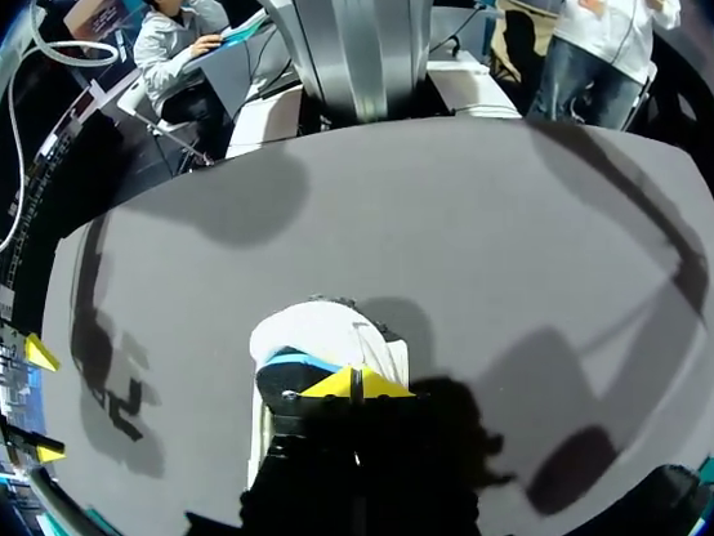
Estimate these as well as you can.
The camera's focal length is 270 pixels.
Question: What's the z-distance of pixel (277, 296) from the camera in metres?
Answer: about 0.239 m

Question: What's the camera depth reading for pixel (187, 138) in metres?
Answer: about 1.162 m

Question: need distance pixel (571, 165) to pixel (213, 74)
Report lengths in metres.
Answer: about 1.131 m

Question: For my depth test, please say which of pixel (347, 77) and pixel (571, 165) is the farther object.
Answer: pixel (347, 77)

